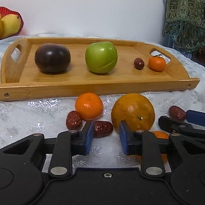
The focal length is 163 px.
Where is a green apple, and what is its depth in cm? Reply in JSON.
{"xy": [101, 57], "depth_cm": 27.1}
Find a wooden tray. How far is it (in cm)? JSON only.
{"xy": [86, 87], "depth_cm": 23.0}
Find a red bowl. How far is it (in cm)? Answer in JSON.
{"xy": [7, 11], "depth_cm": 51.7}
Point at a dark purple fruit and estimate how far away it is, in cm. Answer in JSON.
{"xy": [52, 58], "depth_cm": 25.6}
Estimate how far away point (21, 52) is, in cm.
33.2
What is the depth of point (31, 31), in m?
0.653
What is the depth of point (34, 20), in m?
0.634
